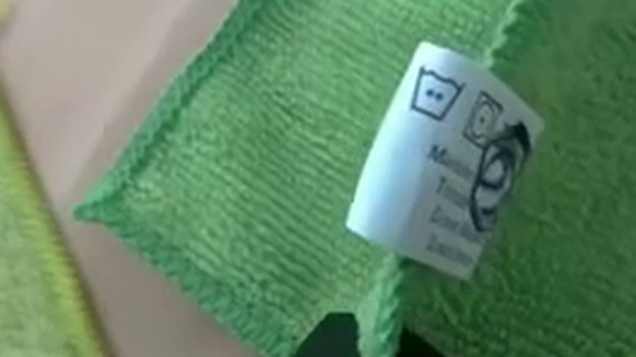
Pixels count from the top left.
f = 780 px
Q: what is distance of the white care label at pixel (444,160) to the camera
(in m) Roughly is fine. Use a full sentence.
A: The distance between the lens and the white care label at pixel (444,160) is 0.09m.
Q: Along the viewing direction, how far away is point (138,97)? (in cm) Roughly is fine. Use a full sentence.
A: In this image, the depth of point (138,97) is roughly 14cm.
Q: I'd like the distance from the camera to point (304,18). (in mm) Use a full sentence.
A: The camera is separated from point (304,18) by 136mm.
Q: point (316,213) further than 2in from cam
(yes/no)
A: Yes.
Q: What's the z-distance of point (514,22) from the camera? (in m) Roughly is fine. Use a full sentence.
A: From where the picture was taken, point (514,22) is about 0.12m away.
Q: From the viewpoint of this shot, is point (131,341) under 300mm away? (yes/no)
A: Yes.
